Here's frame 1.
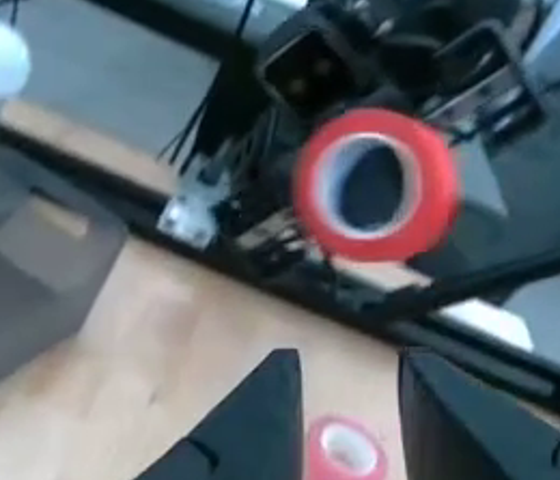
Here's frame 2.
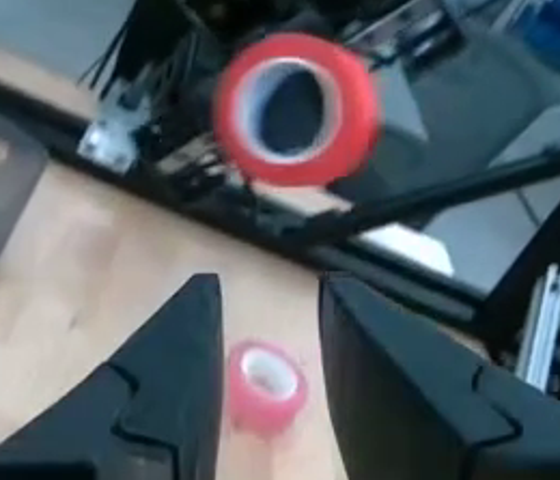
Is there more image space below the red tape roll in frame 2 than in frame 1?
yes
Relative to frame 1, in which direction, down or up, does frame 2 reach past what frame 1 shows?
down
